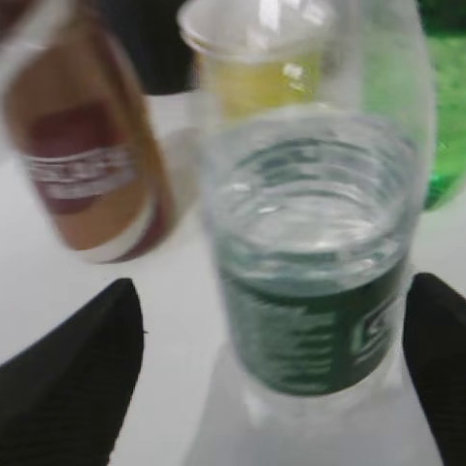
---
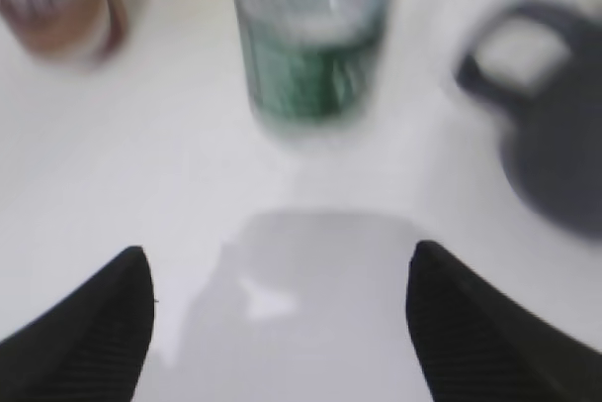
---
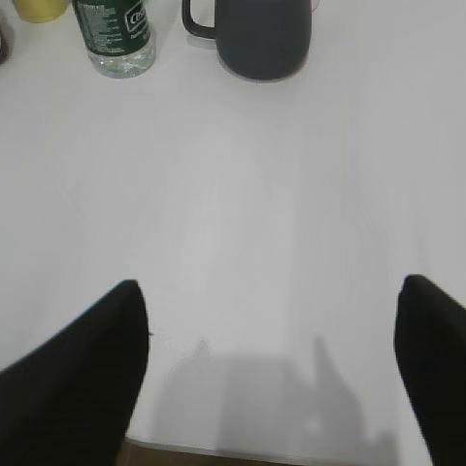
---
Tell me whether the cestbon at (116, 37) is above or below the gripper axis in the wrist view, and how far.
1.7 inches up.
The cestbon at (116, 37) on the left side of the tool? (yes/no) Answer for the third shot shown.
Yes.
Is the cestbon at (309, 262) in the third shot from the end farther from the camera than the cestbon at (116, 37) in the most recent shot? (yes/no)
No.
